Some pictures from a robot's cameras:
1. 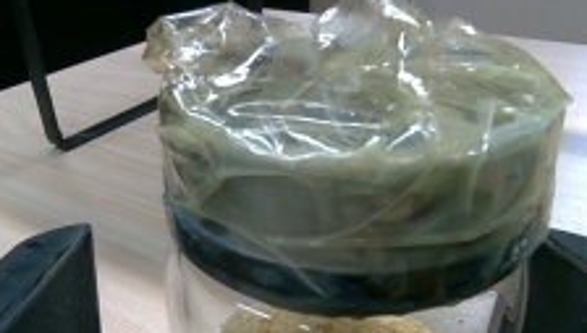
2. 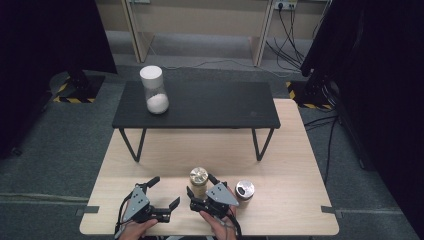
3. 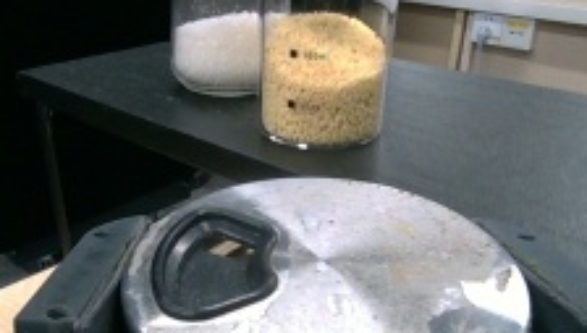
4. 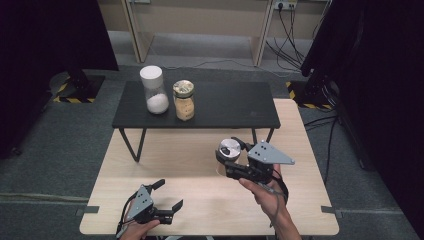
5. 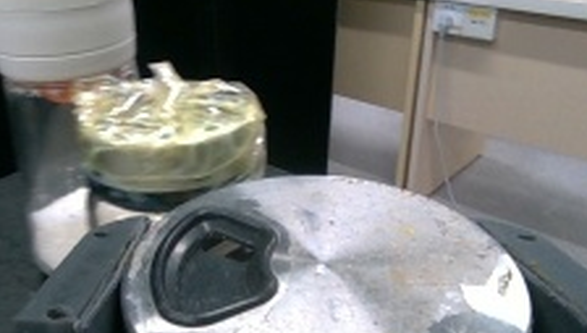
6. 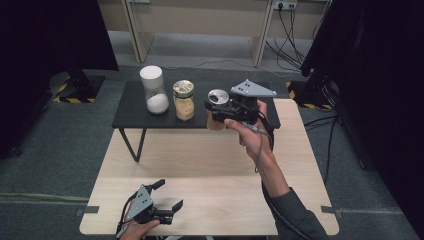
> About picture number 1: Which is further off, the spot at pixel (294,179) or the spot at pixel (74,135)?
The spot at pixel (74,135).
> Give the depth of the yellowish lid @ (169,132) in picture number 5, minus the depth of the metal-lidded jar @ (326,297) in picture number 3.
7.6cm.
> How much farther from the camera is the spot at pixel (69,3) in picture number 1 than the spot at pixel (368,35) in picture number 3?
101.9cm.
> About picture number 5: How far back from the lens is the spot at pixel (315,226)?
9.0cm.
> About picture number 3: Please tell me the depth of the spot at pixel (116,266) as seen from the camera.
8.1cm.
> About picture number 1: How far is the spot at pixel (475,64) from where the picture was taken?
6.9cm.
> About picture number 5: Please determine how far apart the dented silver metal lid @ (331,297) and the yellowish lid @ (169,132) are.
8.9cm.
